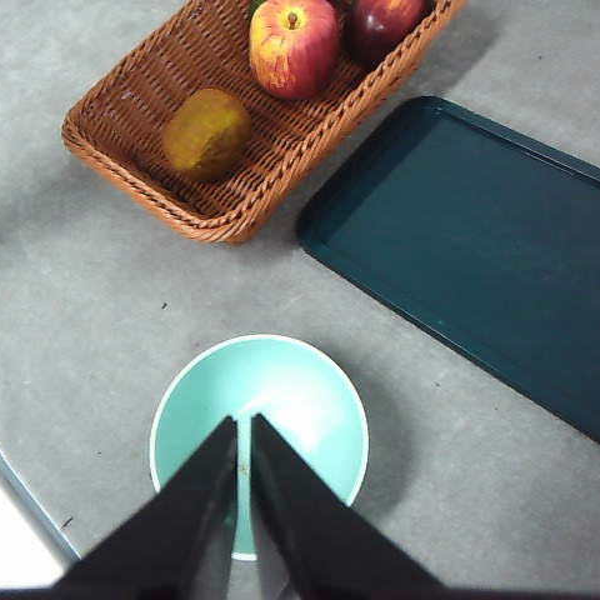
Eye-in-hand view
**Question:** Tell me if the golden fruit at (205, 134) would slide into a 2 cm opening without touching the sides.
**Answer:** no

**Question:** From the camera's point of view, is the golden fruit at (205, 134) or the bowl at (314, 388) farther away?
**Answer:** the golden fruit

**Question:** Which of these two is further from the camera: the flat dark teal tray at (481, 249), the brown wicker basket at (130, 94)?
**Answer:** the brown wicker basket

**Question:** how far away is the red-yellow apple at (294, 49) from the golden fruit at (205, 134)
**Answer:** roughly 8.9 cm

